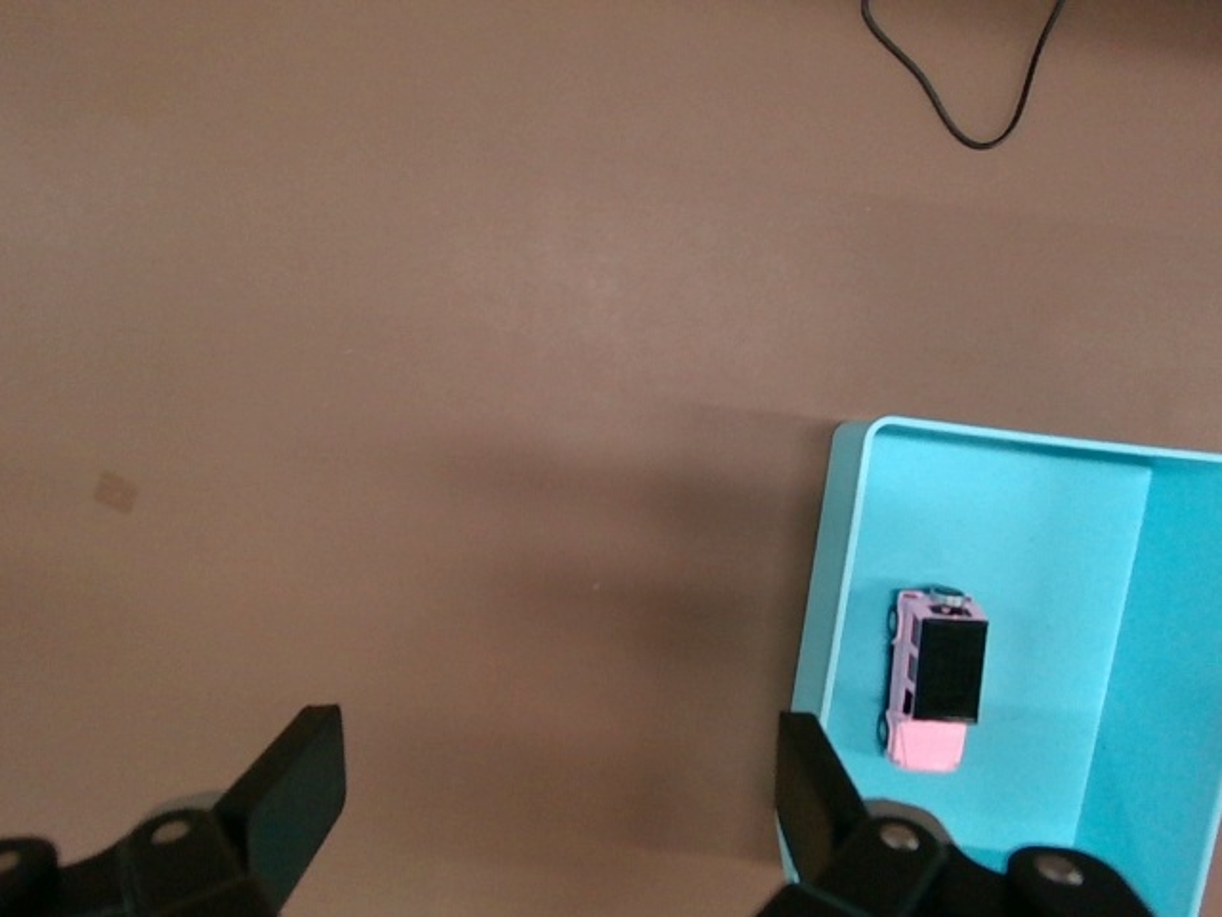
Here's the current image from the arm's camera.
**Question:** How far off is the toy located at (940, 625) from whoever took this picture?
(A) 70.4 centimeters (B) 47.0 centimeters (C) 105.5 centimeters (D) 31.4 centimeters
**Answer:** B

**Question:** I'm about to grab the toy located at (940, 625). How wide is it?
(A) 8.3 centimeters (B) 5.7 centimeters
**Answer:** B

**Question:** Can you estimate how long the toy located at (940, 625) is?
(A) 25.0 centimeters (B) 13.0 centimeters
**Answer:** B

